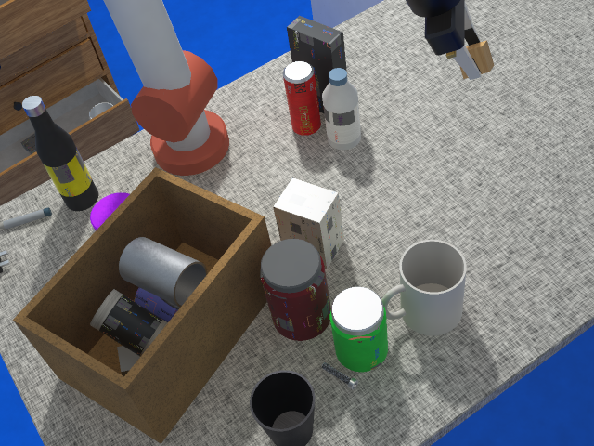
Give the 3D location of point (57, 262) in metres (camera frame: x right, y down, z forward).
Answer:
(-0.398, 0.065, 1.299)

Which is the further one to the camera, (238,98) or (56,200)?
(238,98)

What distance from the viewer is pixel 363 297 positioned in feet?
3.447

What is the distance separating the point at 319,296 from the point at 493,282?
279mm

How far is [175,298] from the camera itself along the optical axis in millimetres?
1037

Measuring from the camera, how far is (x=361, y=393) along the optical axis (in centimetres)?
109.2

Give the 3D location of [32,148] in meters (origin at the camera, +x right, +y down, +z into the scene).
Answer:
(-0.911, -0.258, 2.703)

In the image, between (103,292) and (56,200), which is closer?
(103,292)

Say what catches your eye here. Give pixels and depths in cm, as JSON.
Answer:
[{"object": "cup", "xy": [284, 407], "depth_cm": 107.6}, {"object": "bottle", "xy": [127, 322], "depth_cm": 106.2}]

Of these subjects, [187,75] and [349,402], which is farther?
[187,75]

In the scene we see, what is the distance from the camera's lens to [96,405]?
44.48 inches

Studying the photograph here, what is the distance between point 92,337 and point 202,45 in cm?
202.0

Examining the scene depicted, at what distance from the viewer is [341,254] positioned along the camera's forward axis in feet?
4.072

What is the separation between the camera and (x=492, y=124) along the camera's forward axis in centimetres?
137.2

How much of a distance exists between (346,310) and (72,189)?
21.65 inches

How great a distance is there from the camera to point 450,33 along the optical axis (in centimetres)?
89.9

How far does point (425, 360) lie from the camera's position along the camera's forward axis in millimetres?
1111

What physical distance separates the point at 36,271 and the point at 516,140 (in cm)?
83.6
